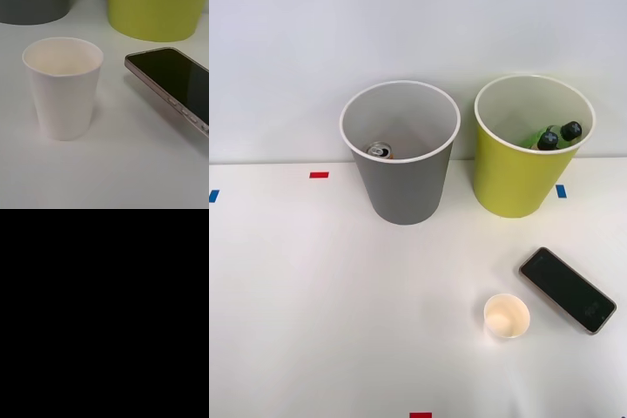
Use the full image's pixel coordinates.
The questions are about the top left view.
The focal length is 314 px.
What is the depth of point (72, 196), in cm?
25.8
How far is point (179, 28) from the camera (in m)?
0.509
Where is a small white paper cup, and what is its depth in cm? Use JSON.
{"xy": [65, 86], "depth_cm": 26.0}
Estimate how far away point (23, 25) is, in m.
0.524
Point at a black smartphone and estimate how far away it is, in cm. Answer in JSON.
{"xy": [197, 92], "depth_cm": 33.0}
